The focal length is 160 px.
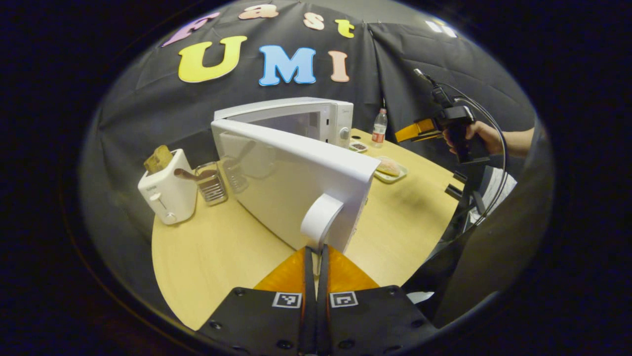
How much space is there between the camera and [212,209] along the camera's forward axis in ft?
1.324

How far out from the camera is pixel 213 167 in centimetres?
41.0

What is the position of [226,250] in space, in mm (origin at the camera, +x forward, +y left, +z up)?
(299, 212, -188)

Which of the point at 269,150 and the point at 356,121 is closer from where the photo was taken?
the point at 269,150

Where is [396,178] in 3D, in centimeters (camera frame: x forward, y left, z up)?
(52.1, -29.5, 1.0)

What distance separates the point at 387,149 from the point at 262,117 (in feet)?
2.155

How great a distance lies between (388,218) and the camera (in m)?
0.389

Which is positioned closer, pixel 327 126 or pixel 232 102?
pixel 327 126

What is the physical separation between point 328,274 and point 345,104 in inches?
20.79

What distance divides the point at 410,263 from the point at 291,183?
34.2cm

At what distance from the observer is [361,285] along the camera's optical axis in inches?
2.98

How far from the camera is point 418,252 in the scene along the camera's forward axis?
11.39 inches

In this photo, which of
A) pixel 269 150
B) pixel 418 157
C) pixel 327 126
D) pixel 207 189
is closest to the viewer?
pixel 269 150

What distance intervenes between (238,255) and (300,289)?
0.301m

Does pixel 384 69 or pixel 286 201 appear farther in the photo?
pixel 384 69

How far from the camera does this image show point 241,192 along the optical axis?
0.324 m

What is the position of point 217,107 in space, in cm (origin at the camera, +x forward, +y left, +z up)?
(55.3, 45.4, 38.7)

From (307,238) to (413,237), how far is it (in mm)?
348

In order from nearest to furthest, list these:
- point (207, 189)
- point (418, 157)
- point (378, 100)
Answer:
point (207, 189) → point (418, 157) → point (378, 100)

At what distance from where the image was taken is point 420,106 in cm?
91.4

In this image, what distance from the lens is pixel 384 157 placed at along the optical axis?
0.634 m

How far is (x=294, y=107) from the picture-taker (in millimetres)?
377

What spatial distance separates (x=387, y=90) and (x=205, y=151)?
122.9 cm
